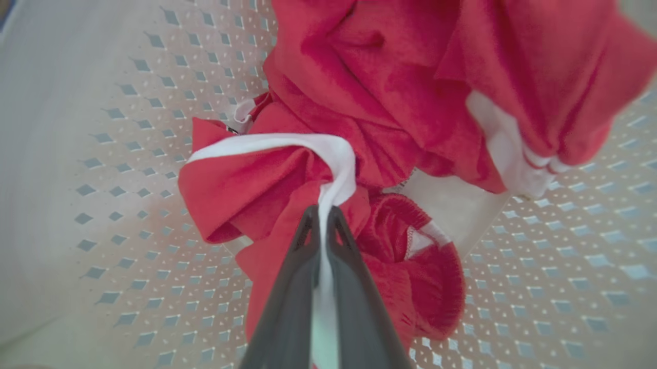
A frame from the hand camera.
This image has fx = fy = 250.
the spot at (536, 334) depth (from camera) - 10.4 centimeters.
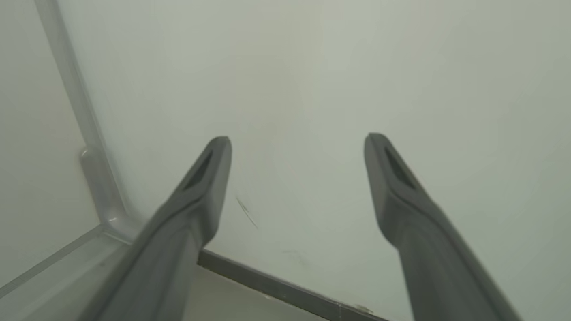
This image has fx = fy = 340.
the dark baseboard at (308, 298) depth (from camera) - 56.0 centimeters.
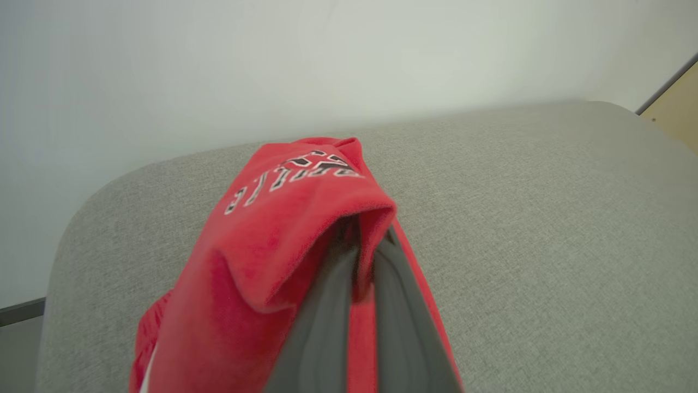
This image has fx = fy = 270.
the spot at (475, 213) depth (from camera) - 26.6 centimeters.
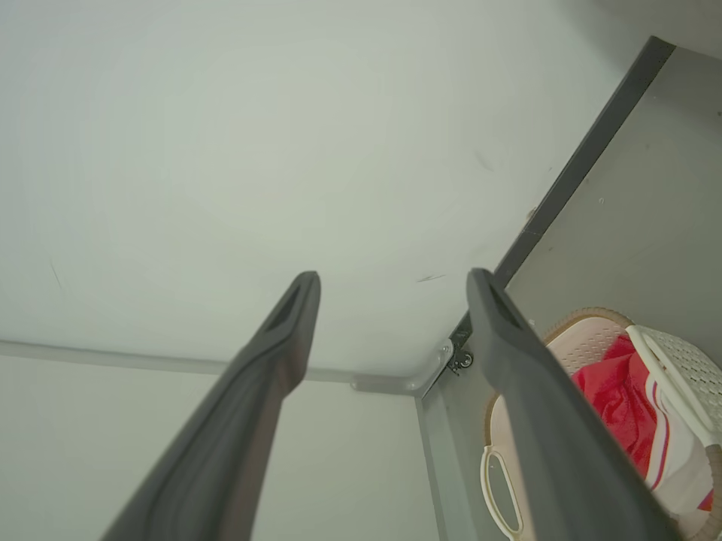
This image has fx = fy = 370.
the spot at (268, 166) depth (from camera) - 55.3 centimeters.
